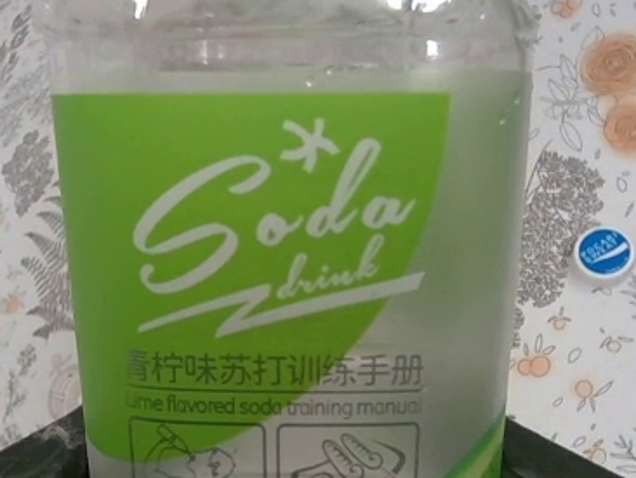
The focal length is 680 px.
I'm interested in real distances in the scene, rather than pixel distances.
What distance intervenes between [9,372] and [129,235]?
1.570 ft

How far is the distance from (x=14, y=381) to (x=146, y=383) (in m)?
0.468

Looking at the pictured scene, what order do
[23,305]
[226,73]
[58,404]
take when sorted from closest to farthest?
[226,73]
[58,404]
[23,305]

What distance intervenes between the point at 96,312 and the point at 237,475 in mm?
24

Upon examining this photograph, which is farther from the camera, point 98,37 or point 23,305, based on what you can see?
point 23,305

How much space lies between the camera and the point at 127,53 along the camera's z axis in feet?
0.226

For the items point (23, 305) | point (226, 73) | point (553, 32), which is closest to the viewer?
point (226, 73)

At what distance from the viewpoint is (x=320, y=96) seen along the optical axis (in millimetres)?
67

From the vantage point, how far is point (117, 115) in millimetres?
68

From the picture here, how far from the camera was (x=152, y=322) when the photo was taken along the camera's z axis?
0.231 ft

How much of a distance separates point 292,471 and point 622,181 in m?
0.353

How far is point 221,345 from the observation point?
0.070 metres

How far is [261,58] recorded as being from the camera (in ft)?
0.222

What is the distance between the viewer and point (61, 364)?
474mm

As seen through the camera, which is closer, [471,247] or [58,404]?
[471,247]

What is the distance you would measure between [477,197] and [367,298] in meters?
0.015

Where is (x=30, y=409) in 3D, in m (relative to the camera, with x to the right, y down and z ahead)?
(-0.206, 0.122, 0.469)

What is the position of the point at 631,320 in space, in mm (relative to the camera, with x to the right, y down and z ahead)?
(160, 42, 352)

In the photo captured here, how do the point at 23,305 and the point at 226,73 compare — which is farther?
the point at 23,305

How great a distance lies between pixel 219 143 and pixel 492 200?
0.094 ft

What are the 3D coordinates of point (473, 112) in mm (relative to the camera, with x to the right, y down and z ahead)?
(15, -12, 69)

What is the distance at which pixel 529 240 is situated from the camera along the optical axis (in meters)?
0.386

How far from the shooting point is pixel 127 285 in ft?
0.231
